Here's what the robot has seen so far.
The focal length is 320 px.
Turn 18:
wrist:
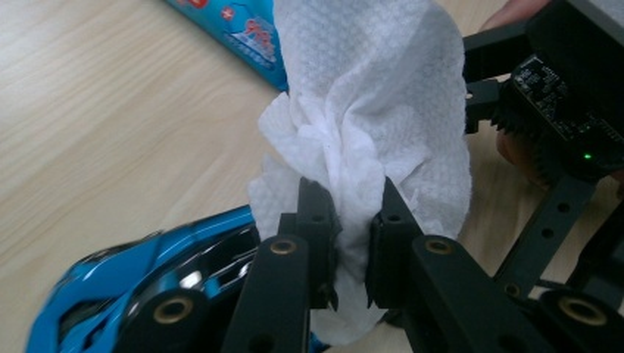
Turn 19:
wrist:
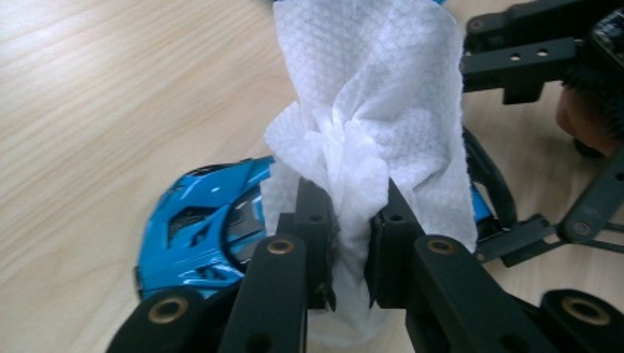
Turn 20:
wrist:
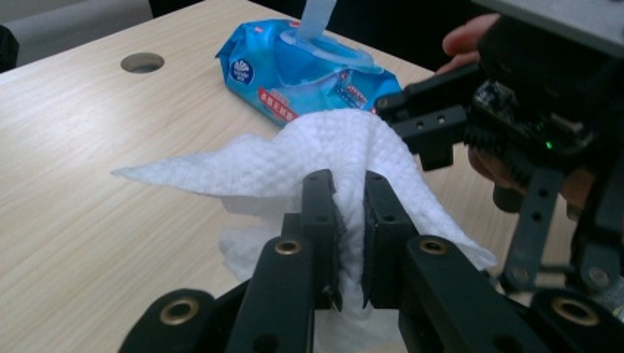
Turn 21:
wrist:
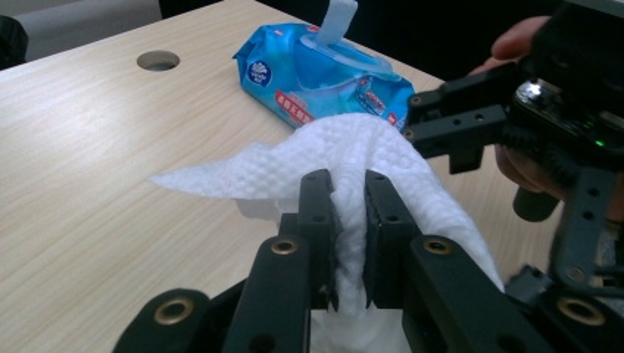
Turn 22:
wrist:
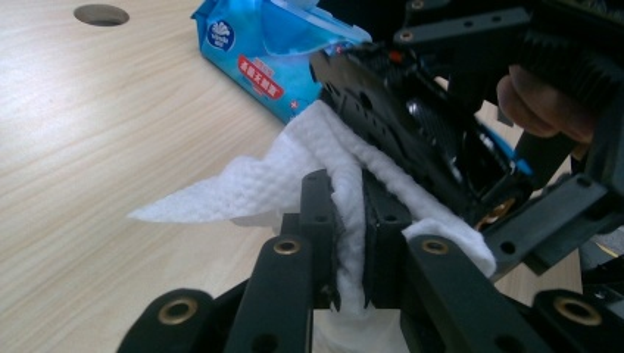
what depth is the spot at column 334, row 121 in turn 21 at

0.133 m

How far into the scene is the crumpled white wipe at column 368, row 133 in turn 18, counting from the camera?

0.105 m

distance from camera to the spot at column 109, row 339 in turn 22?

0.155 m

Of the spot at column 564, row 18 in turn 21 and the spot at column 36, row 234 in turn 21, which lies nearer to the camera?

The spot at column 564, row 18 in turn 21

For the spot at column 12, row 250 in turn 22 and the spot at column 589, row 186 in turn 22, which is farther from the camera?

The spot at column 12, row 250 in turn 22

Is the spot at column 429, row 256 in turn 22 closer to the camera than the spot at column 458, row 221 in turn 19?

Yep

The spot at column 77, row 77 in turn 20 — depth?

0.358 m

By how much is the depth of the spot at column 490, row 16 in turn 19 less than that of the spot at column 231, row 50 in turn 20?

0.197 m

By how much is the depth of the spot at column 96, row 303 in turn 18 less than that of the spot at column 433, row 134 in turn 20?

0.051 m

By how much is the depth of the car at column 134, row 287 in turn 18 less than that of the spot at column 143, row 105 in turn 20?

0.232 m

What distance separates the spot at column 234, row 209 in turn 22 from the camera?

0.109 m

